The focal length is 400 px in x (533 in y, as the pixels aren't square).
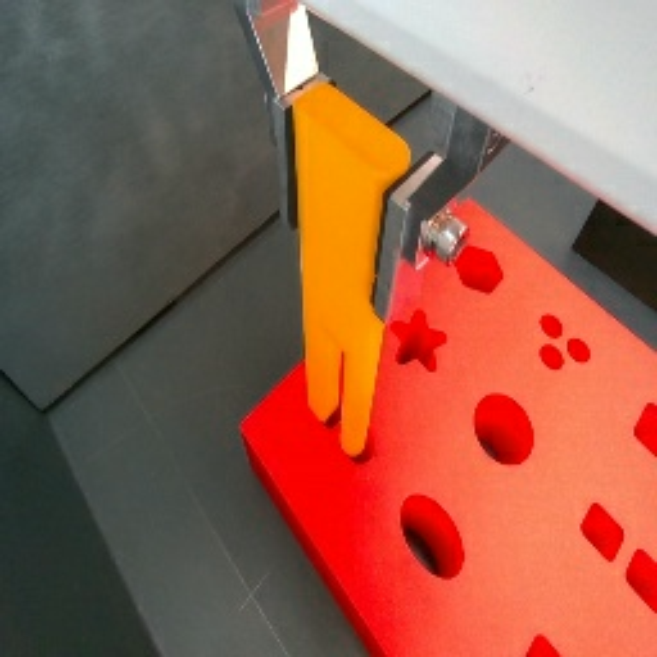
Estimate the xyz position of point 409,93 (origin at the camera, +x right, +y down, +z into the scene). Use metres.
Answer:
(0.101, -0.203, 0.454)

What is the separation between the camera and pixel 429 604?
20.0 cm

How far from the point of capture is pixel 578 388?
9.95 inches

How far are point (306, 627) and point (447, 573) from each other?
87mm

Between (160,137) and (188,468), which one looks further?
(160,137)

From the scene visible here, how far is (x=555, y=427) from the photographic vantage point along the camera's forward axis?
241 mm

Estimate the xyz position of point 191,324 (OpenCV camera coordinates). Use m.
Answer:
(-0.107, -0.004, 0.333)

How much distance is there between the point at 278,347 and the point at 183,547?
12.8 centimetres

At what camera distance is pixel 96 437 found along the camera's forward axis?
289 millimetres

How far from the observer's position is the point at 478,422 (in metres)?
0.27

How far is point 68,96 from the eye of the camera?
28.7cm

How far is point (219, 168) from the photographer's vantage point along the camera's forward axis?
34.8 centimetres

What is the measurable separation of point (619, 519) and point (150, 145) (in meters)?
0.37

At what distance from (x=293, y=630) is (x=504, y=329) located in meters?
0.20

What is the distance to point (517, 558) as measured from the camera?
8.24 inches

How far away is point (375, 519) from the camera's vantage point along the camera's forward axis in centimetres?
21.8

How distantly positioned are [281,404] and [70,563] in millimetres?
131

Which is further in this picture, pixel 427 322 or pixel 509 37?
pixel 427 322

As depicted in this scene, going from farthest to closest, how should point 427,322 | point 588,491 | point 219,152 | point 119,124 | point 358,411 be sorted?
1. point 219,152
2. point 119,124
3. point 427,322
4. point 588,491
5. point 358,411

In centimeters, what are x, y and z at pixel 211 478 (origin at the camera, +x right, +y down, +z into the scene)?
(-7.5, 7.6, 27.7)

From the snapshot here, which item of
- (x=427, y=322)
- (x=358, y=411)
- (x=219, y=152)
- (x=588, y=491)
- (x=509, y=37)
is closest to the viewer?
(x=509, y=37)

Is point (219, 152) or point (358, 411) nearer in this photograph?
point (358, 411)

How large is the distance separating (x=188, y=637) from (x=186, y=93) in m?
0.30
